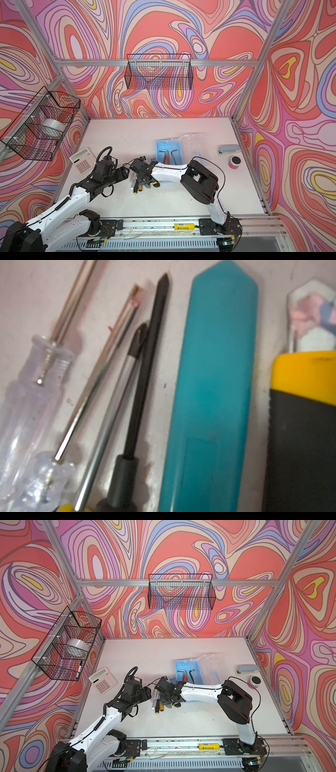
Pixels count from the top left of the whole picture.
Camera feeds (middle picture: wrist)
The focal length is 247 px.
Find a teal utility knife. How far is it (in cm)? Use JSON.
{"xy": [211, 381], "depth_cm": 8.3}
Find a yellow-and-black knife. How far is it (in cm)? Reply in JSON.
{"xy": [318, 457], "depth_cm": 7.9}
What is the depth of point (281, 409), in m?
0.083
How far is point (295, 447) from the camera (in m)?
0.081
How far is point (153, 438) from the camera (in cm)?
10.0
